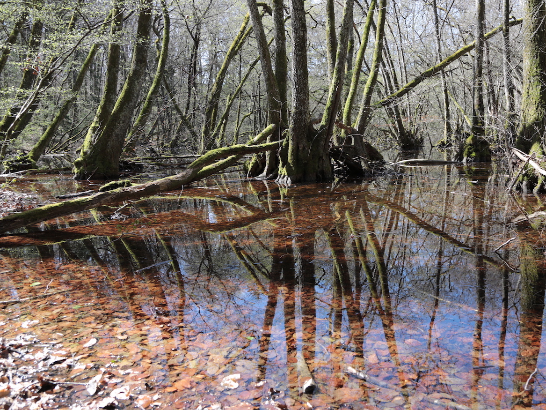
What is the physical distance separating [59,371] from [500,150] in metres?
16.8

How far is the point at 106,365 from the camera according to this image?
2.83 meters

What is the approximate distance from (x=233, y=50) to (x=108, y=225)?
11623 millimetres

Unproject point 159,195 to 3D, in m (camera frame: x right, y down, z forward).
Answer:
(-2.69, -0.22, 10.65)

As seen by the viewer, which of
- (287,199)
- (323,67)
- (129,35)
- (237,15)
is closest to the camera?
(287,199)

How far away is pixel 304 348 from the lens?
295 centimetres

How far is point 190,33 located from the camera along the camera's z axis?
19488 mm

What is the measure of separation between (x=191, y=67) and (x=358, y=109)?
30.0ft

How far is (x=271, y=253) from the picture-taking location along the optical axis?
524 centimetres

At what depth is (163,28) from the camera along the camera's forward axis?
15.7 meters

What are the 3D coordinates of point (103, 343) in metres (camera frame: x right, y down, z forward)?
(-1.17, 0.96, 3.12)

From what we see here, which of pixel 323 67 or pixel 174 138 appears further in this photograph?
pixel 323 67

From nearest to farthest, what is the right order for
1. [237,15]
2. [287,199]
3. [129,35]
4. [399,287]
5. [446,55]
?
[399,287] < [287,199] < [129,35] < [446,55] < [237,15]

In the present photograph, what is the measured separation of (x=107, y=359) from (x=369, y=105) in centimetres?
1225

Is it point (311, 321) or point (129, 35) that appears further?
point (129, 35)

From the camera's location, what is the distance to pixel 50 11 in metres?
11.5

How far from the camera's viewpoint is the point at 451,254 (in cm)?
488

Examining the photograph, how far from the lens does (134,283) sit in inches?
172

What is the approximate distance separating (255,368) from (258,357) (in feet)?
0.41

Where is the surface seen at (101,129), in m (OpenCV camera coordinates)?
(-4.86, -2.14, 12.88)

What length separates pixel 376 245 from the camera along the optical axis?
5445 millimetres

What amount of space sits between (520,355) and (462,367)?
1.39 ft

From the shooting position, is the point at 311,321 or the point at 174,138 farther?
the point at 174,138
